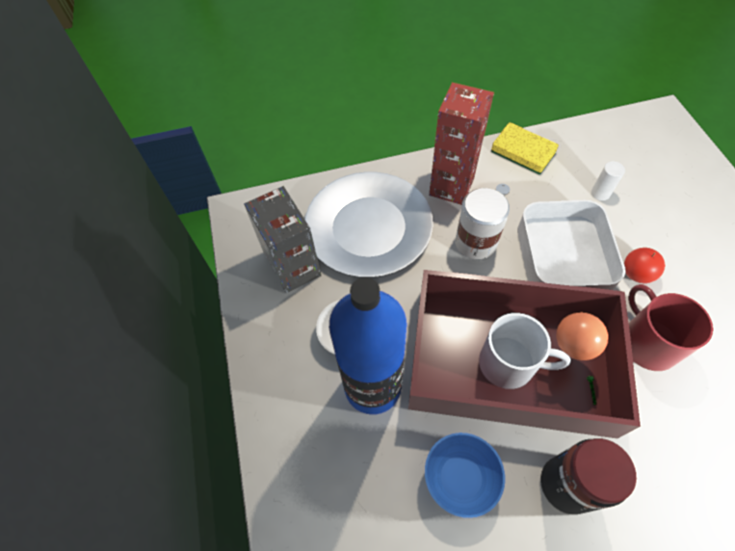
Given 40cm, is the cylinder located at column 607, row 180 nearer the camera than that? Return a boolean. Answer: False
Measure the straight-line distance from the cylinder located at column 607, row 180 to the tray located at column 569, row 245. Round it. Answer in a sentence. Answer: The real-world distance between the cylinder located at column 607, row 180 and the tray located at column 569, row 245 is approximately 13cm.
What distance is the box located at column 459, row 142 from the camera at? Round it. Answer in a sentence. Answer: The depth of the box located at column 459, row 142 is 80cm.
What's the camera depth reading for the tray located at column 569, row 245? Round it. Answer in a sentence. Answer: The camera is separated from the tray located at column 569, row 245 by 87cm.
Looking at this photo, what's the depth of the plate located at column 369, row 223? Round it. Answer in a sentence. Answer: The photo places the plate located at column 369, row 223 at a depth of 90cm.
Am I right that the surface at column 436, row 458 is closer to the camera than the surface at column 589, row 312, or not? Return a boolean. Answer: True
